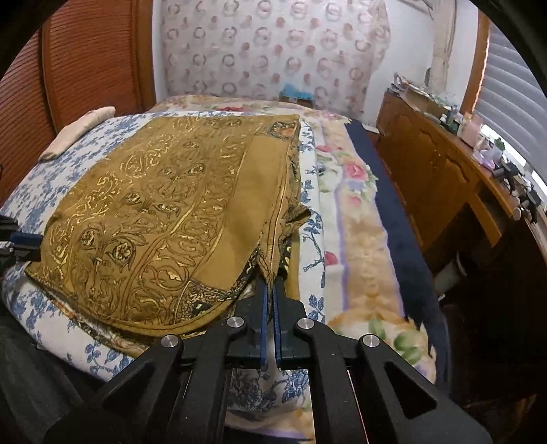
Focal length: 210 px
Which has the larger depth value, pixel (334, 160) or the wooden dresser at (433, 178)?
The wooden dresser at (433, 178)
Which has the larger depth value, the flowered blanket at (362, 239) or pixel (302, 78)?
Pixel (302, 78)
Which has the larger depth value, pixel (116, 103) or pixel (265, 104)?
Pixel (265, 104)
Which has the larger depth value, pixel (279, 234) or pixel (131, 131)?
Pixel (131, 131)
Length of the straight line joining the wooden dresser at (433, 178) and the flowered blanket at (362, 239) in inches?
Approximately 36.8 in
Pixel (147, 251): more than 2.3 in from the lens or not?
Yes
